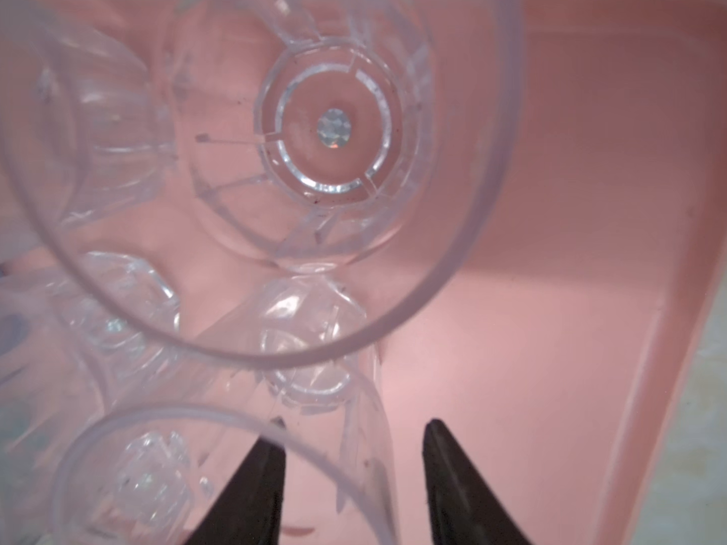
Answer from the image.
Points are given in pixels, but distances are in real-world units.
distance between pixel (x=375, y=347) and pixel (x=609, y=268): 10 cm.
pixel (x=166, y=307)/pixel (x=693, y=30) farther from lens: Pixel (x=166, y=307).
camera range to pixel (x=552, y=475): 17 cm.
estimated depth of pixel (x=586, y=113): 12 cm.
